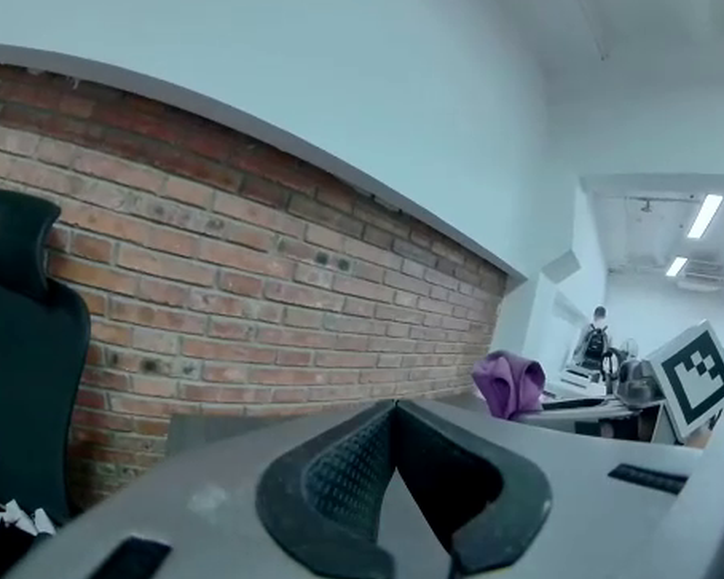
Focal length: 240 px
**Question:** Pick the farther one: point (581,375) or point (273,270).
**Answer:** Point (581,375).

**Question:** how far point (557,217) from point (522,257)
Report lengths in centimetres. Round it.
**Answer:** About 34 centimeters.

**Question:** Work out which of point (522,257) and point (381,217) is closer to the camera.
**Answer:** Point (381,217).

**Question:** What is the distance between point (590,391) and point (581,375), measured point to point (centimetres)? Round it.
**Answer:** About 22 centimeters.

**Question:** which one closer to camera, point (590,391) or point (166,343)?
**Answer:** Point (166,343).

